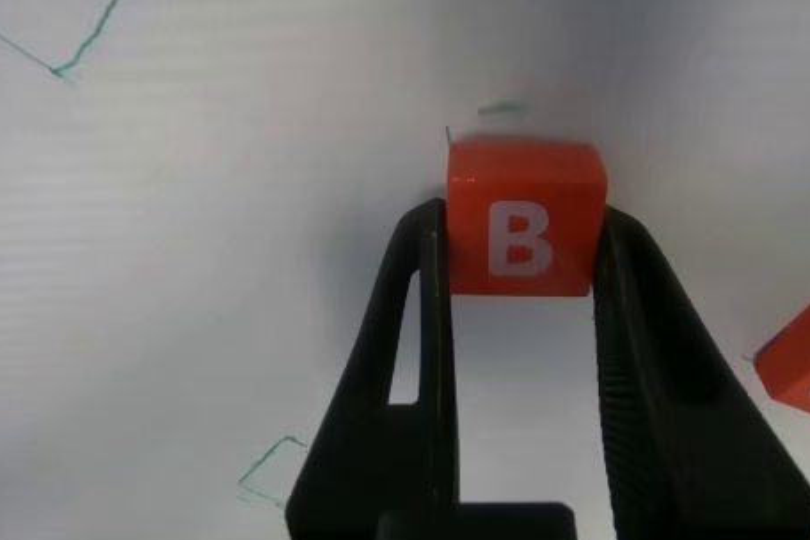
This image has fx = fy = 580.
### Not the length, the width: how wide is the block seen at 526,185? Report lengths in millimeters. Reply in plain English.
I'd say 31 millimetres.

